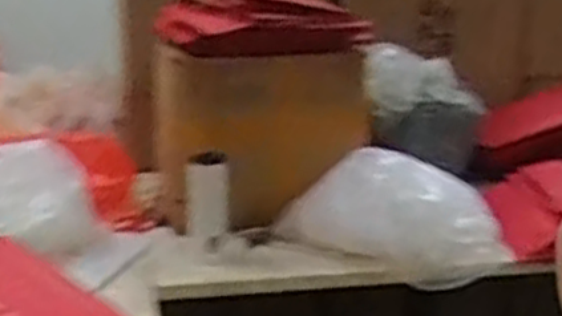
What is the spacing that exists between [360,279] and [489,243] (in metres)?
0.262

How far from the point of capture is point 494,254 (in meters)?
1.911

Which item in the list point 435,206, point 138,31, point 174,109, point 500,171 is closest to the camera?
point 435,206

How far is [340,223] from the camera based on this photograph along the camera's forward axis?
1.801m

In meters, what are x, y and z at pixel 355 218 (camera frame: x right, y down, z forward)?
(0.139, 0.112, 1.787)

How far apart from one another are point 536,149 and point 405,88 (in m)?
0.470

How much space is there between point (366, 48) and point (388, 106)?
222 mm

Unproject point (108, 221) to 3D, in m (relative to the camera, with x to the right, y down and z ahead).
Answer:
(-0.398, 0.145, 2.212)

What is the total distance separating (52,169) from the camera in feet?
6.054

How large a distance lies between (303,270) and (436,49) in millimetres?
1048

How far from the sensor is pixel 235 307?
1.897m

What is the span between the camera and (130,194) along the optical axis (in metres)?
2.180

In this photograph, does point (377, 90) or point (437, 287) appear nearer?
point (437, 287)

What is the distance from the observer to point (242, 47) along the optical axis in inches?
74.54

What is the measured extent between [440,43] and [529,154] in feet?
1.444

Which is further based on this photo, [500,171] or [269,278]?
[500,171]

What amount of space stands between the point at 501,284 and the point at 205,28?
2.624 ft

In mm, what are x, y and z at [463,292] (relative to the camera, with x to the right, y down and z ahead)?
(371, 274, 1956)

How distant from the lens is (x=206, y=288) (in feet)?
6.017

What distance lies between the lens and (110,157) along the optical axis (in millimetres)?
2157

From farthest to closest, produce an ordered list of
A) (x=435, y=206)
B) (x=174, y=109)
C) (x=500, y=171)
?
(x=500, y=171) > (x=174, y=109) > (x=435, y=206)

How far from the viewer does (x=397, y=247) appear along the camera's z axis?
182.4cm

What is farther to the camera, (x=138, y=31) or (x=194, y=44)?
(x=138, y=31)
